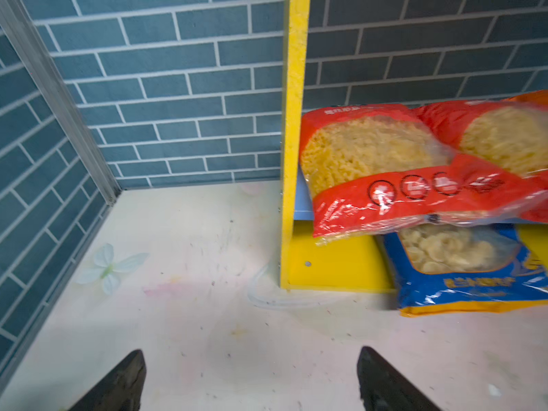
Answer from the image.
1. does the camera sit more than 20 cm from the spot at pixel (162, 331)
yes
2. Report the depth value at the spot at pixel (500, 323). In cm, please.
The depth of the spot at pixel (500, 323) is 32.2 cm.
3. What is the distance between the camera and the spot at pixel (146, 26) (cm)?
The z-distance from the camera to the spot at pixel (146, 26) is 38.5 cm.
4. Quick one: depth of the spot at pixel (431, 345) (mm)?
The z-distance from the camera to the spot at pixel (431, 345) is 297 mm.
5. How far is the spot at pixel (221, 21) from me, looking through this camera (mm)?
Relative to the camera, the spot at pixel (221, 21) sits at a depth of 382 mm.
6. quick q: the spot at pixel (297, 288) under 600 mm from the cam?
yes
